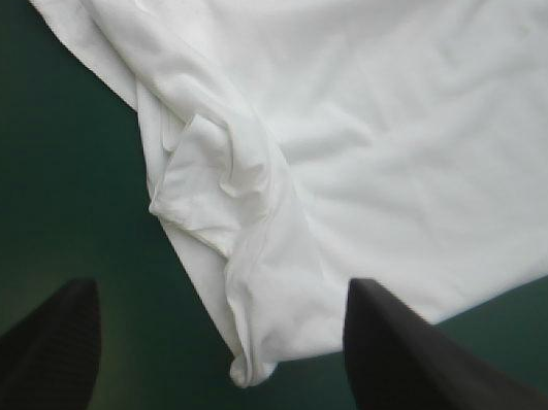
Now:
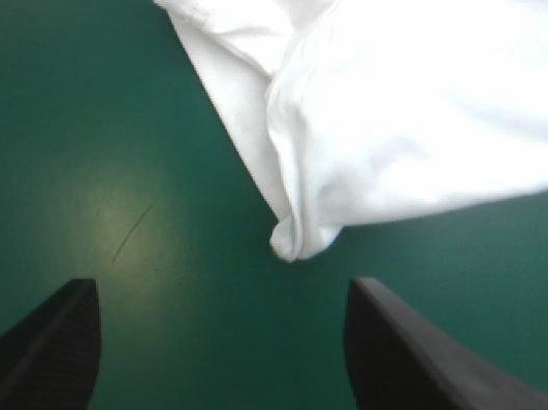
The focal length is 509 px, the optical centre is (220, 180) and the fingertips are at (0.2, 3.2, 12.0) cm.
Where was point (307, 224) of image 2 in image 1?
[254, 361]
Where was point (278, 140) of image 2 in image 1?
[233, 305]
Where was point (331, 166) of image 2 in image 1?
[269, 323]
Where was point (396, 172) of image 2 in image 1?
[312, 325]
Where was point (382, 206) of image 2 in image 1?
[303, 348]
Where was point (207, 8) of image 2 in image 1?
[185, 216]
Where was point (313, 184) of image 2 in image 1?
[257, 335]
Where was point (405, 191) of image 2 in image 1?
[317, 337]
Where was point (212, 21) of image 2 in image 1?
[187, 223]
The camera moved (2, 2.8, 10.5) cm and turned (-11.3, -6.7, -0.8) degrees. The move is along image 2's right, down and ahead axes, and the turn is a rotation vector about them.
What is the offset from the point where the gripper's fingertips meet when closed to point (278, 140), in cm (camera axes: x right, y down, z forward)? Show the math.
In image 1: (233, 305)
Lens distortion: small
Corrected for the turn = (233, 305) rotated by (11.3, 6.7, 0.8) degrees = (291, 203)
Shift in y = 203 - 140 = 63 px
Pixels from centre = 203 - 180 = 23 px
Depth = (focal length * move down - pixels from centre * move ahead) / shift = (509 * 2.8 - 23 * 10.5) / 63 = (1425.2 - 241.5) / 63 = 1183.7 / 63 = 18.8 cm
Right of the camera = (x - centre x) * depth / focal length = (278 - 220) * 18.8 / 509 = 2.1 cm
Down from the camera = (y - centre y) * depth / focal length = (140 - 180) * 18.8 / 509 = -1.5 cm
From the fingertips = (right, down, depth) - fingertips = (2.1, -1.5, 18.8) - (0.2, 3.2, 12.0) = (1.9, -4.7, 6.8) cm
Would the fingertips close on that exact spot? no
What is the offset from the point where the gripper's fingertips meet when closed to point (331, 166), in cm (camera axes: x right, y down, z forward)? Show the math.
In image 1: (269, 323)
Lens distortion: small
Corrected for the turn = (269, 323) rotated by (11.3, 6.7, 0.8) degrees = (326, 222)
Shift in y = 222 - 166 = 56 px
Pixels from centre = 222 - 180 = 42 px
Depth = (focal length * move down - pixels from centre * move ahead) / shift = (509 * 2.8 - 42 * 10.5) / 56 = (1425.2 - 441) / 56 = 984.2 / 56 = 17.6 cm
Right of the camera = (x - centre x) * depth / focal length = (331 - 220) * 17.6 / 509 = 3.8 cm
Down from the camera = (y - centre y) * depth / focal length = (166 - 180) * 17.6 / 509 = -0.5 cm
From the fingertips = (right, down, depth) - fingertips = (3.8, -0.5, 17.6) - (0.2, 3.2, 12.0) = (3.6, -3.7, 5.6) cm
Would the fingertips close on that exact spot? no
